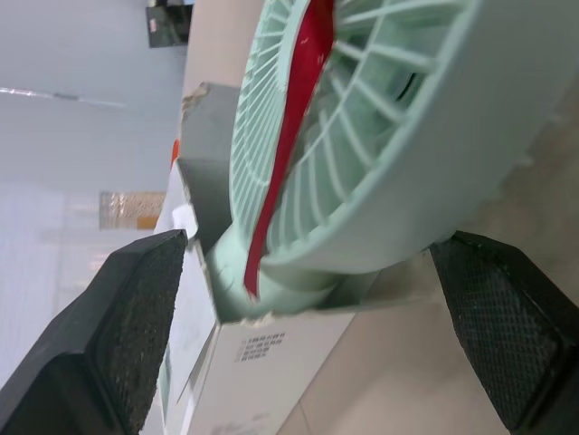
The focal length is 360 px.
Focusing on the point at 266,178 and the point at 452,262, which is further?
the point at 266,178

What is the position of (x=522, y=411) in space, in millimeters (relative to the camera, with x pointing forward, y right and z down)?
(63, 42, 35)

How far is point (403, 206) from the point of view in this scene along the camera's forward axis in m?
0.062

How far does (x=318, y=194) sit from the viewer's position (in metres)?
0.078

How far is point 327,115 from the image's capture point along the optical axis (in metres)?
0.082

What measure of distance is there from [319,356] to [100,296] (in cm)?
18.4

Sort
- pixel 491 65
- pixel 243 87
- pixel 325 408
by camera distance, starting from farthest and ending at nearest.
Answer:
pixel 325 408 → pixel 243 87 → pixel 491 65

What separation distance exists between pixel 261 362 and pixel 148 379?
0.138m

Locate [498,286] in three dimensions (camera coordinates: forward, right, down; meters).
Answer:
(0.069, 0.041, 0.014)

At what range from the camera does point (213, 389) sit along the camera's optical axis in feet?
0.674

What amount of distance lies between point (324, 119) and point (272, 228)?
0.129 ft

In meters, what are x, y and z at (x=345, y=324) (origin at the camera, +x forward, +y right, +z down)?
(0.201, 0.031, 0.061)

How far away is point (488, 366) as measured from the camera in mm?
73

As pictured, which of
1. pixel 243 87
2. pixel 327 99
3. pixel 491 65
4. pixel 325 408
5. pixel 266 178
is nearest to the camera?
pixel 491 65

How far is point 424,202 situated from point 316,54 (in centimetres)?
4.6

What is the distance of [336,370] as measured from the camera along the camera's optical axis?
21.6 centimetres

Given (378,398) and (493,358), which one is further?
(378,398)

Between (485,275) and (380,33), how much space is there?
52 mm

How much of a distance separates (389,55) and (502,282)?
0.047m

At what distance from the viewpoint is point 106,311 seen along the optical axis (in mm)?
58

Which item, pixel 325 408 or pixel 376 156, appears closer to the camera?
pixel 376 156

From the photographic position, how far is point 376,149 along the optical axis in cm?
6.3

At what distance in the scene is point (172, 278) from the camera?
0.288 feet
